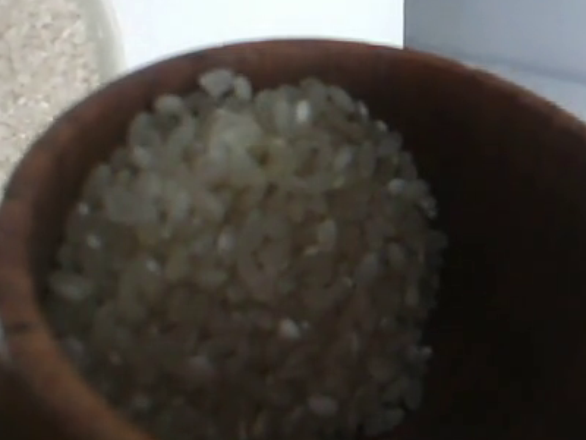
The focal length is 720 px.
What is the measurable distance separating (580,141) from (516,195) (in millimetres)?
13

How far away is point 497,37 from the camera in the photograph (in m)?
0.58

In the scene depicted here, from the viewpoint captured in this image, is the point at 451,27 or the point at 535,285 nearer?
the point at 535,285

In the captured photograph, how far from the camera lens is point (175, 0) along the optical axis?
0.29 m

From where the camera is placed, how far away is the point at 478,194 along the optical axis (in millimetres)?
106

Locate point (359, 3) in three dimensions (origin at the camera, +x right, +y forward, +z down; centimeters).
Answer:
(3.6, 38.1, -11.7)

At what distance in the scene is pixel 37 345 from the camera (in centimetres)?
6.4

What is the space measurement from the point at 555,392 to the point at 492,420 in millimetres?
12

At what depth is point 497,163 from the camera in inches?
4.02

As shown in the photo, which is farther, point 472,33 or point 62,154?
point 472,33

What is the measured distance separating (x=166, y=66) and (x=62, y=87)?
12.7cm

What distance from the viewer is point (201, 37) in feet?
1.00

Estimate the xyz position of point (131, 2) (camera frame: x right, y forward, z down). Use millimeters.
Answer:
(-63, 275, -84)

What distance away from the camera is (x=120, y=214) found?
0.09m

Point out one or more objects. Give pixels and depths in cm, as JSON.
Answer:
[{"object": "cup", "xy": [563, 269], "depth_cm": 9.9}]

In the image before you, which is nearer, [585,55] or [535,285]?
[535,285]

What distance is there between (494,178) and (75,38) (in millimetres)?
144

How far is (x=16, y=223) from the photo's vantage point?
0.07 meters
